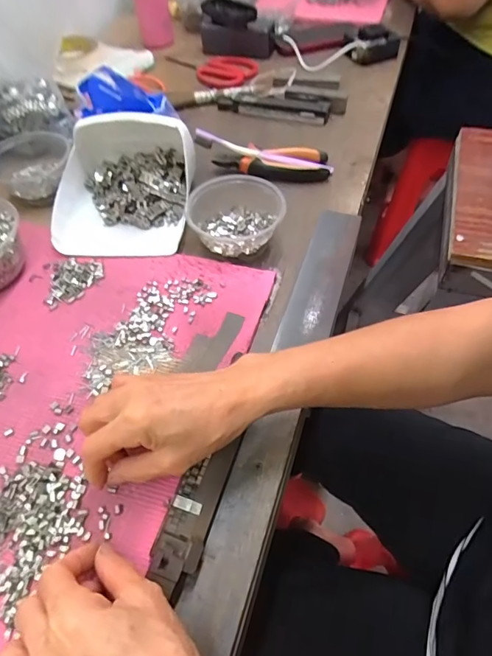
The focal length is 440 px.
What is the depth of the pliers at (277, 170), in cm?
57.2
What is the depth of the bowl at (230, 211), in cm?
49.1
